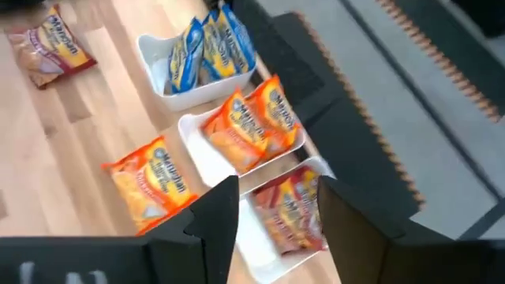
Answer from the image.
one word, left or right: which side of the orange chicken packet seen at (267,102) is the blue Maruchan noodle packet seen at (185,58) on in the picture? left
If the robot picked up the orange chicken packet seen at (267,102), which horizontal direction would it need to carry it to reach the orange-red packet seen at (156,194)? left
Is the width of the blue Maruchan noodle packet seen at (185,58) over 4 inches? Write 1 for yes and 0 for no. 0
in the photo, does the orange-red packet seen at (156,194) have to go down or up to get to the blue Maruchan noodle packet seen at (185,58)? up
